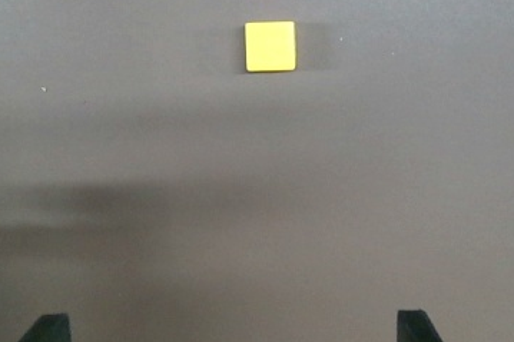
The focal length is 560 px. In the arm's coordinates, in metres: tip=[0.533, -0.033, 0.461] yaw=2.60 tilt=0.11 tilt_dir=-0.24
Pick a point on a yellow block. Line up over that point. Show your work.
Yellow block: at (268, 46)
Going straight down, the gripper lands at: (302, 109)
Gap right in the picture ≈ -0.034 m
Gap up in the picture ≈ 0.073 m
Picture right, in the arm's axes = (cos(yaw), sin(yaw)) = (cos(2.60), sin(2.60)) = (-0.857, 0.516)
Picture up, in the arm's axes = (-sin(yaw), cos(yaw)) = (-0.516, -0.857)
Move = gap right × picture right + gap up × picture up = -0.034 × (-0.857, 0.516) + 0.073 × (-0.516, -0.857) = (-0.009, -0.080) m
Target = tip + move = (0.533, -0.033) + (-0.009, -0.080) = (0.524, -0.113) m
Distance to move = √((-0.009)² + (-0.080)²) = 0.081 m
Lined up to begin with (within 0.02 m)? 0.081 ≥ 0.02, so no
